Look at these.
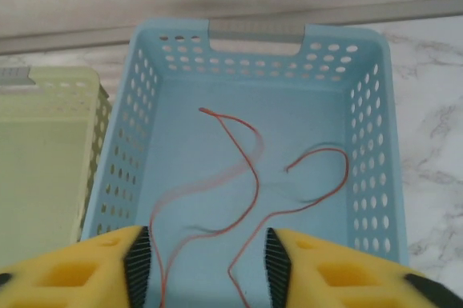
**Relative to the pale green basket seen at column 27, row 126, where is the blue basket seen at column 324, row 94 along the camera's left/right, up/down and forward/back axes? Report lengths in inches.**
right by 12.3 in, up by 1.3 in, back by 0.8 in

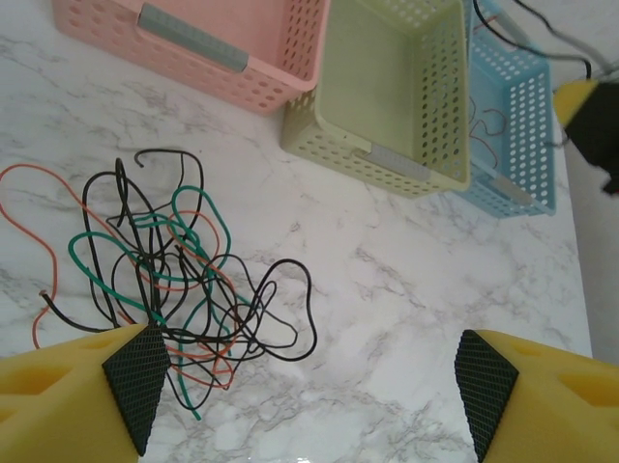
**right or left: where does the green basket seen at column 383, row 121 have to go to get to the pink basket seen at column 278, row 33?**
left

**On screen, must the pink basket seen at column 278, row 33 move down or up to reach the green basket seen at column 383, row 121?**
down

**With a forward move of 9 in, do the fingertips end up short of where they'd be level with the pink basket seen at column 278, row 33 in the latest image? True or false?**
true

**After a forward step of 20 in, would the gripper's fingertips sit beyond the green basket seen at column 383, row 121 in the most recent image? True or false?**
true

